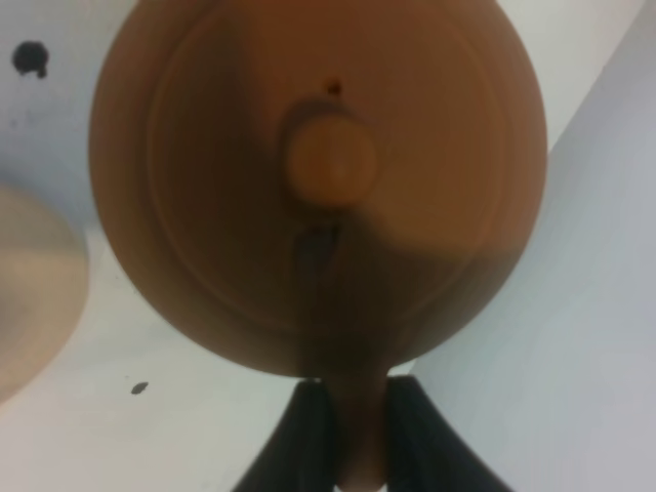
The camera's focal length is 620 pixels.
The pale beige coaster at column 26, row 277 and point column 209, row 378: distance? Answer in centimeters.

13.6 cm

From where this photo was taken, how far away is the pale beige coaster at column 26, row 277? Answer in centimeters.

20.2 cm

What's the camera's distance to point column 591, row 63? Answer in centimeters.

36.7 cm

Measure the straight-line distance from point column 612, row 282 to point column 372, row 432. Answer in centimeters.

38.6 cm

Point column 209, row 378 is how far from the camera? Answer in centimeters.

31.9 cm

What's the distance from my viewpoint to point column 372, row 432? Answer in centimeters.

10.7 cm

